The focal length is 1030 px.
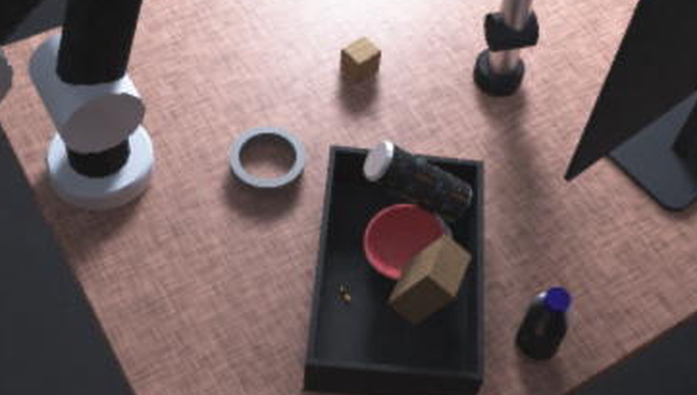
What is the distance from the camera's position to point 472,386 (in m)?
1.18

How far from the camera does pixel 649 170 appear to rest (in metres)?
1.42

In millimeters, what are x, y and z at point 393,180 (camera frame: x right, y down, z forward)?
(54, -20, 1218)

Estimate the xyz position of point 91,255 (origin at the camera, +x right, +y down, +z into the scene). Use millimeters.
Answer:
(-314, 70, 1298)

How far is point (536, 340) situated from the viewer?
1206 mm

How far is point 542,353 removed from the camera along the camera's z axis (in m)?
1.23

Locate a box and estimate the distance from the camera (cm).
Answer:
(430, 280), 114.3 cm

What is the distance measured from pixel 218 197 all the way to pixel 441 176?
0.30 meters

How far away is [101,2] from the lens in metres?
1.08

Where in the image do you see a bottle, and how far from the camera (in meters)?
[543,326], 1.182 meters

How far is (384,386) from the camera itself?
3.918ft

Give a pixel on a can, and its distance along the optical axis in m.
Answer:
(416,182), 1.229 m

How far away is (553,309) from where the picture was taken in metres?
1.16

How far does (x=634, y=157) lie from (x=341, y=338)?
499mm

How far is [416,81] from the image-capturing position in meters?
1.49

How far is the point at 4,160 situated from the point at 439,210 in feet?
4.97
